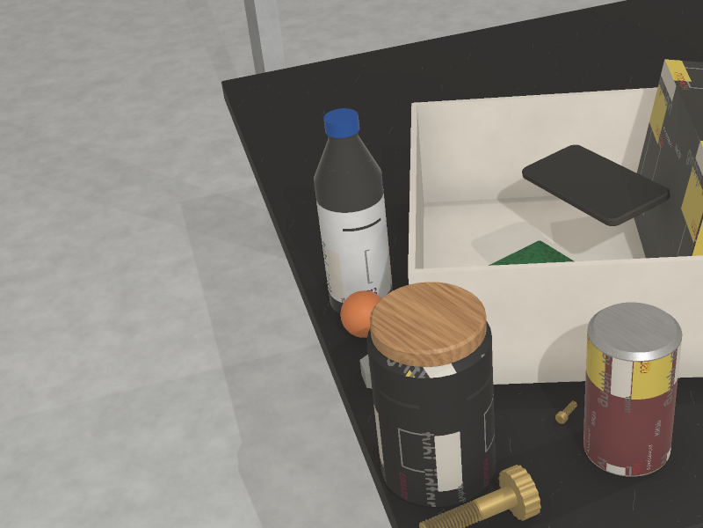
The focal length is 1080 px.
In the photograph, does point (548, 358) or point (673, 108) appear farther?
point (673, 108)

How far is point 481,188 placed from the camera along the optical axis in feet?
3.767

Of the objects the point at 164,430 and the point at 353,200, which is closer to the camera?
the point at 353,200

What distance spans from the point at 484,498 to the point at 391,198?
0.473 meters

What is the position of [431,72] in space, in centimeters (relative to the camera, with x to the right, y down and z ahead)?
(10.7, -25.5, 143.4)

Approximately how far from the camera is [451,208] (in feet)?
3.767

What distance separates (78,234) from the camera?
2592 millimetres

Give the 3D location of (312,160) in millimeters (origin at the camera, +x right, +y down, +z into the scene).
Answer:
(-46, -122, 1269)

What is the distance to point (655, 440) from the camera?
0.794 m

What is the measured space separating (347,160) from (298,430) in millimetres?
1106

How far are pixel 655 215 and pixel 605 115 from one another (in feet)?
0.454

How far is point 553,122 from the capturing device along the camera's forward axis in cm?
109.9

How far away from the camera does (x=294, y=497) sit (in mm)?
1826

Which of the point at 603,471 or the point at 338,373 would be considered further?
the point at 338,373

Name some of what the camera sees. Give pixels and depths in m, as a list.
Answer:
- bolt (495, 502): 0.776 m
- ball (358, 312): 0.960 m
- jar (433, 392): 0.739 m

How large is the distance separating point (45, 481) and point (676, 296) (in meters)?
1.378

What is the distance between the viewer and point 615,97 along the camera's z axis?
1.079 metres

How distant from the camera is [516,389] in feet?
2.985
